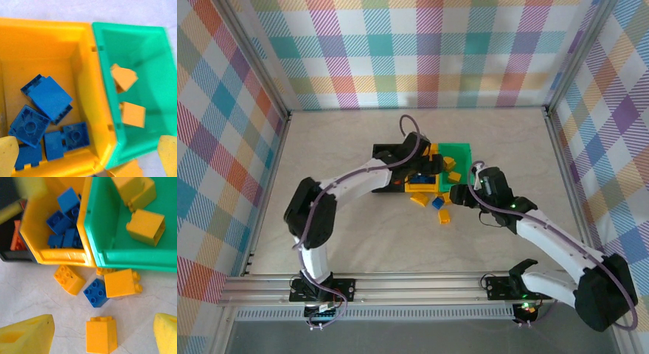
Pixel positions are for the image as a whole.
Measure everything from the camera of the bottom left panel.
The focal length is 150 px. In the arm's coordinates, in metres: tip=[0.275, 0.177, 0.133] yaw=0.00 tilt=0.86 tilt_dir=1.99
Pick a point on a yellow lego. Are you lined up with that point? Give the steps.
Yellow lego: pixel (101, 335)
Spot straight below the gripper: (141, 315)
Error right in the picture ~ -0.046 m
Error up in the picture ~ -0.023 m
Picture right, in the arm's axes = (cos(yaw), sin(yaw)) = (cos(0.00), sin(0.00)) = (1.000, 0.000)
Picture up, in the arm's axes = (-sin(yaw), cos(yaw)) = (0.000, 1.000)
Move = error right * picture right + error up * picture up = -0.046 * (1.000, 0.000) + (-0.023) * (0.000, 1.000) = (-0.046, -0.023) m
New position = tip + move = (0.275, 0.177) + (-0.046, -0.023) = (0.229, 0.154) m
Length of the move = sqrt((-0.046)**2 + (-0.023)**2) = 0.051 m
Lined up (within 0.02 m)? 0.051 >= 0.02, so no
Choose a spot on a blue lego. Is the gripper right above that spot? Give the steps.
Blue lego: pixel (95, 292)
Spot straight below the gripper: (141, 315)
Error right in the picture ~ -0.059 m
Error up in the picture ~ 0.033 m
Picture right, in the arm's axes = (cos(yaw), sin(yaw)) = (cos(0.00), sin(0.00)) = (1.000, 0.000)
Picture up, in the arm's axes = (-sin(yaw), cos(yaw)) = (0.000, 1.000)
Move = error right * picture right + error up * picture up = -0.059 * (1.000, 0.000) + 0.033 * (0.000, 1.000) = (-0.059, 0.033) m
New position = tip + move = (0.275, 0.177) + (-0.059, 0.033) = (0.216, 0.210) m
Length of the move = sqrt((-0.059)**2 + 0.033**2) = 0.068 m
Lined up (within 0.02 m)? 0.068 >= 0.02, so no
